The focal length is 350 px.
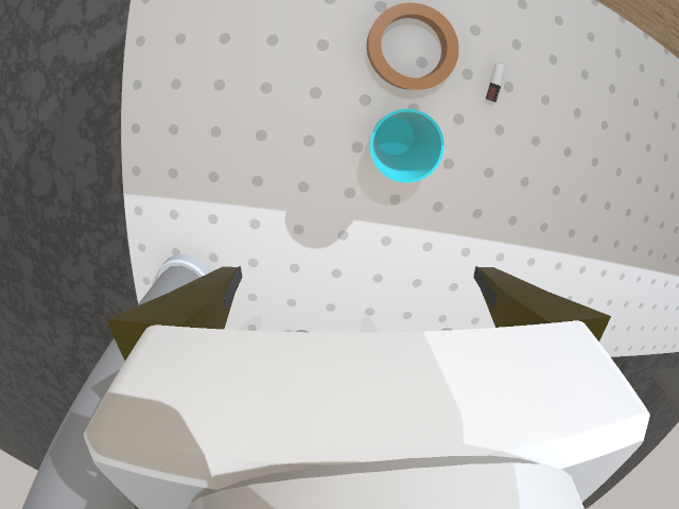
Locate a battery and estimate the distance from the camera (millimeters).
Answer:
[495, 82], 356 millimeters

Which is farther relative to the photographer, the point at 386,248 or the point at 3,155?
the point at 3,155

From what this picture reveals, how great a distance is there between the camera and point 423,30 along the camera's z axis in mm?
342

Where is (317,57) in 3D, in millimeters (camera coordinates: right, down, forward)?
(-25, -228, 359)

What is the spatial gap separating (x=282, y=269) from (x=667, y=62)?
72.2 centimetres

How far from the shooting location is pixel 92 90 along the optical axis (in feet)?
3.340

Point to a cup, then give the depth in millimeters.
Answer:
[406, 145], 404 millimeters

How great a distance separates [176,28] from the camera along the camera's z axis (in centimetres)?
33.1

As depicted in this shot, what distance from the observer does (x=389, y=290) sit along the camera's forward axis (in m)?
0.501

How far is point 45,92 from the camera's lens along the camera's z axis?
991 mm

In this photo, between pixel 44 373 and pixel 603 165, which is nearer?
pixel 603 165

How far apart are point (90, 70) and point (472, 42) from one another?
54.27 inches

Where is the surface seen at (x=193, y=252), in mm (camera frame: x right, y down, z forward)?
(-210, -2, 470)

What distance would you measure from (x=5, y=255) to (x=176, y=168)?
1923mm

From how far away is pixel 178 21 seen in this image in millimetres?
328

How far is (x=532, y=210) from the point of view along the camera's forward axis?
1.461 ft

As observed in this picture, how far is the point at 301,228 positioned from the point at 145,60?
1.013 ft

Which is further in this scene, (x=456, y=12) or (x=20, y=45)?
(x=20, y=45)

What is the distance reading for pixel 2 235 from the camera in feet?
4.197
